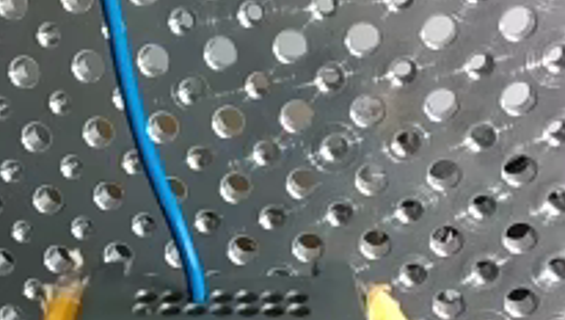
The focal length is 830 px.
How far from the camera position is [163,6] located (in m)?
0.24

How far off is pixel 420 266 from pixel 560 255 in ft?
0.13

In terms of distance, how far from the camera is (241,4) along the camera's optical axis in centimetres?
23.4

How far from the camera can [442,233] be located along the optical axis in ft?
0.82

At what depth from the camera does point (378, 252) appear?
0.25 m

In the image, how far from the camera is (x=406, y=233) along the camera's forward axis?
0.813 ft

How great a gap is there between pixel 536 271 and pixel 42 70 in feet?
0.51

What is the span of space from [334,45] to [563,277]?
0.09 meters

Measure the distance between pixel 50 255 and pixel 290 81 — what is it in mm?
96

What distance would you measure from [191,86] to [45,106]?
0.148 feet

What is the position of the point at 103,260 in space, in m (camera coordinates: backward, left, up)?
(-0.258, 0.057, -0.032)

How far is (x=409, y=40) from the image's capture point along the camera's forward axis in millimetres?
233

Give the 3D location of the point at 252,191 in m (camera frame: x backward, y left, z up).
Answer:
(-0.248, 0.009, -0.009)

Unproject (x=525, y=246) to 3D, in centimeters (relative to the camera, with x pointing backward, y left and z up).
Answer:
(-24.7, -7.0, -2.5)

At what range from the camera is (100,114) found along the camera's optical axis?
0.25 metres

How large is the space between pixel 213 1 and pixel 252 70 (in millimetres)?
22

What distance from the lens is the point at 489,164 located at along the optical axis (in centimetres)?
24.0

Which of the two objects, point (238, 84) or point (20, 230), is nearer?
point (238, 84)

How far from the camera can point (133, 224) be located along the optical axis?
0.835 feet

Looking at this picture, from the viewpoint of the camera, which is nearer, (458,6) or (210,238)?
(458,6)
